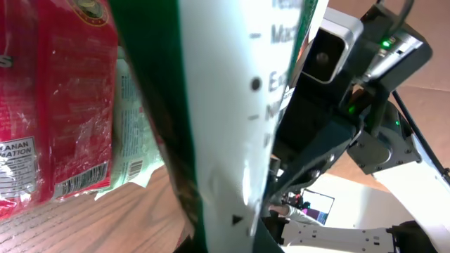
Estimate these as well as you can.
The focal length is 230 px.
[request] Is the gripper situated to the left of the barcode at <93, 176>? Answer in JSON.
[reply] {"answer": false}
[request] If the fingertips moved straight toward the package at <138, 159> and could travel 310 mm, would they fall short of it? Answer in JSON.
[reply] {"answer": false}
